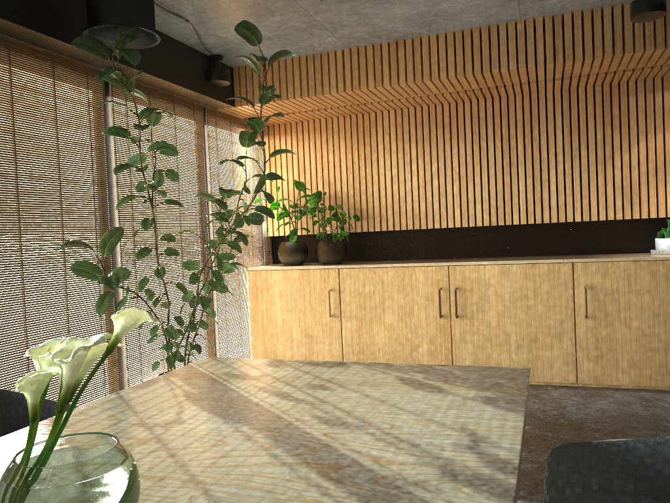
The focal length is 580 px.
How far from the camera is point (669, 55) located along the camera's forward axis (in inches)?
202

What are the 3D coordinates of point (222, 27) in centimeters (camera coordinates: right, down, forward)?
(-99, -198, 514)

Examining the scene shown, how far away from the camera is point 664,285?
5.45m

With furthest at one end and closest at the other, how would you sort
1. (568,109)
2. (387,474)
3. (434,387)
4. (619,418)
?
(568,109)
(619,418)
(434,387)
(387,474)

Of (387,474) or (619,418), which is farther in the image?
(619,418)

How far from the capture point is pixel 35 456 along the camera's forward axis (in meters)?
1.35

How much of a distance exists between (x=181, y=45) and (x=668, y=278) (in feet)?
16.6

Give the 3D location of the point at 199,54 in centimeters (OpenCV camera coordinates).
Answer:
(-134, -195, 575)

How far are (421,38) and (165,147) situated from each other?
2809 millimetres

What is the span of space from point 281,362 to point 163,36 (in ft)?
11.4

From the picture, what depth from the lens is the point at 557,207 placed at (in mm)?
6500

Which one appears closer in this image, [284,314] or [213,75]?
[213,75]

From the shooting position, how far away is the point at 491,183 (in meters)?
6.54

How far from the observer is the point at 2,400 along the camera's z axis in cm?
289

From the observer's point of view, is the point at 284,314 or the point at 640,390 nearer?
the point at 640,390

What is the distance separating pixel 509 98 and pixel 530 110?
1.04 feet

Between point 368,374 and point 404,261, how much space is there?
157 inches

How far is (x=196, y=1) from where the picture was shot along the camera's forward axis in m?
4.56

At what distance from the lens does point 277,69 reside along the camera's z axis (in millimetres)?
6145

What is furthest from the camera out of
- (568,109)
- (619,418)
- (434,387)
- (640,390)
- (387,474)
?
(568,109)

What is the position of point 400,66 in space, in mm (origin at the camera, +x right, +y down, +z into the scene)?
(645, -1813, 5691)

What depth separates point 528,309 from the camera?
5.88 meters

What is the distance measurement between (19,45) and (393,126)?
4.06 m
